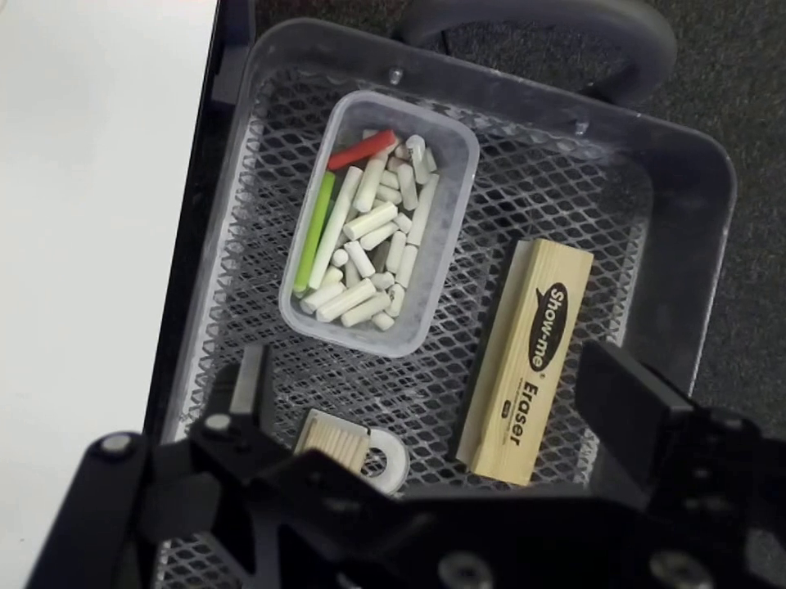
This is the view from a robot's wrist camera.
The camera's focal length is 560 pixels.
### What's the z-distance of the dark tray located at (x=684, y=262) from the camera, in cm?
35.0cm

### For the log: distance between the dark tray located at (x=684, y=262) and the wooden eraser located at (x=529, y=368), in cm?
11.9cm

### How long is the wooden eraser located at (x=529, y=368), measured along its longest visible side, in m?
0.151m

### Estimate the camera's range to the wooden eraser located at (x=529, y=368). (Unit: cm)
34.4cm

